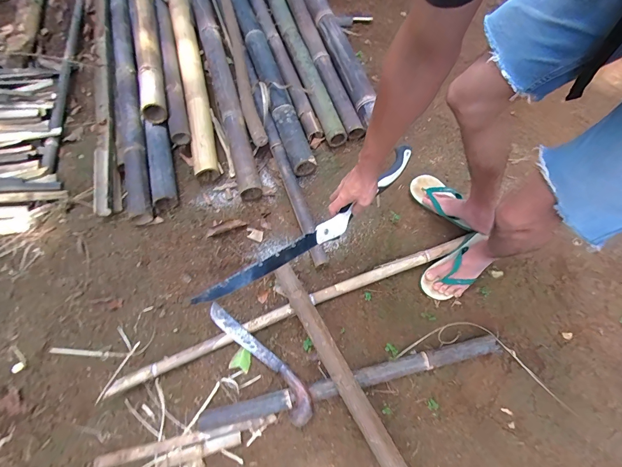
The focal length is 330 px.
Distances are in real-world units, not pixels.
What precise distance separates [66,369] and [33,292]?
0.27 meters

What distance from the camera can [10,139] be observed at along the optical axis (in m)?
1.15

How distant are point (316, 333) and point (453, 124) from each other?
3.055 ft

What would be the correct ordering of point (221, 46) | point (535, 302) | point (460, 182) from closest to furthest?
point (535, 302)
point (460, 182)
point (221, 46)

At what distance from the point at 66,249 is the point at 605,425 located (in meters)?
1.60

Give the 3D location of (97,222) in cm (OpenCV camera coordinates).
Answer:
(-69.7, -3.6, 106.2)

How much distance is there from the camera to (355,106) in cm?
117.1

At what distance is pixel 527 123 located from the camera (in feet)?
4.14

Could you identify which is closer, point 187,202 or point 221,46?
point 187,202

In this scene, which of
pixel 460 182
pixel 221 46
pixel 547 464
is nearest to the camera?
pixel 547 464

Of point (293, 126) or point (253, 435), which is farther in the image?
point (293, 126)

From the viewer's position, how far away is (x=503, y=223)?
0.58m

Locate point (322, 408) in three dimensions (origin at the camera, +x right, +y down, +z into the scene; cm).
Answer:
(3.0, 45.8, 85.1)

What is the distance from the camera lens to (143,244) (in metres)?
1.01

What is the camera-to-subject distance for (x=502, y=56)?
57.9cm

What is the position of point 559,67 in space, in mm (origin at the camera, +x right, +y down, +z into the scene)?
(423, -283, 554)

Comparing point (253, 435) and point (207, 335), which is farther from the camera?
point (207, 335)

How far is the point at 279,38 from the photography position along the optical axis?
4.301 ft

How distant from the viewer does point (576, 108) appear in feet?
4.08

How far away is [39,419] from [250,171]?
0.88 metres

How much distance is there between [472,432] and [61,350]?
1.11 metres

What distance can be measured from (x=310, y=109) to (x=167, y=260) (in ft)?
2.31

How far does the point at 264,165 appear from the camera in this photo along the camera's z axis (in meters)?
1.16
